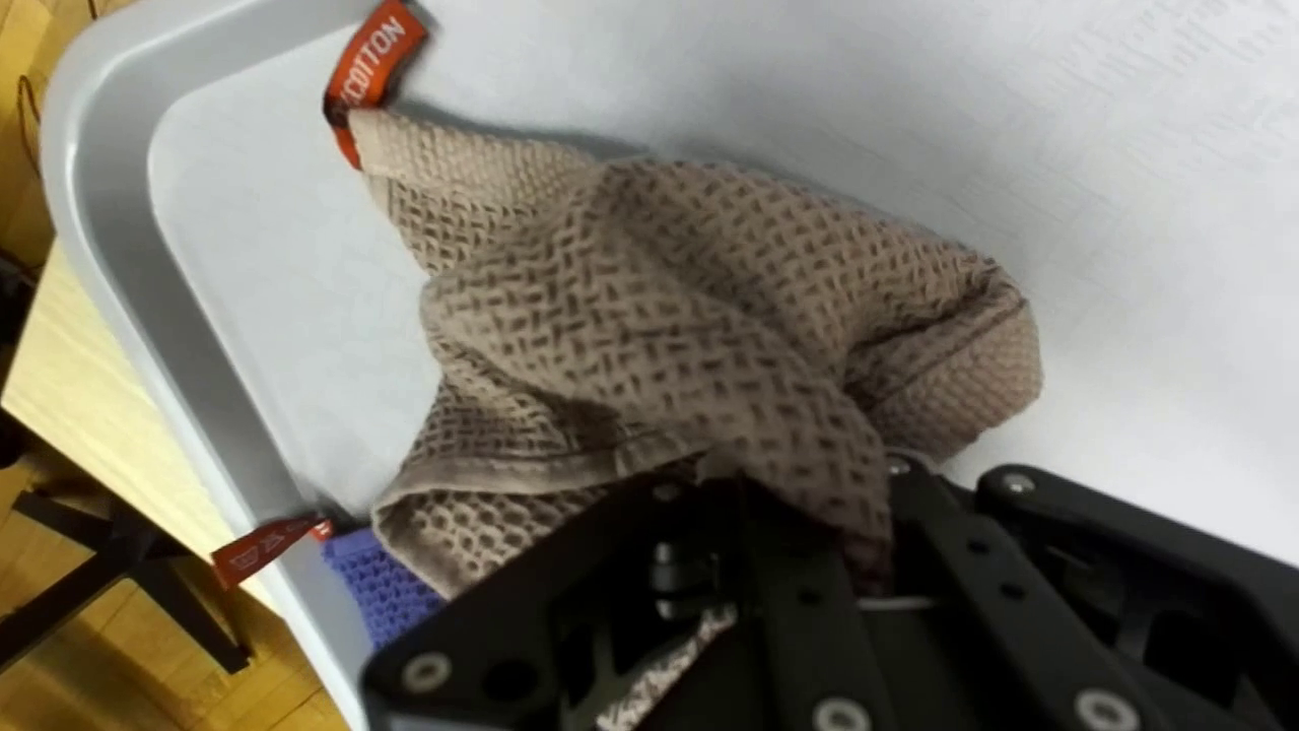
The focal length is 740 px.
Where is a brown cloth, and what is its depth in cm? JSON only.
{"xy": [678, 311], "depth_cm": 12.6}
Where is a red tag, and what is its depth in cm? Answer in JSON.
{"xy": [390, 37], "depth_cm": 17.4}
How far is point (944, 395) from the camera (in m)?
0.154
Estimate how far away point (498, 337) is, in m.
0.135
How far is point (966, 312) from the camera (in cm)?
15.6
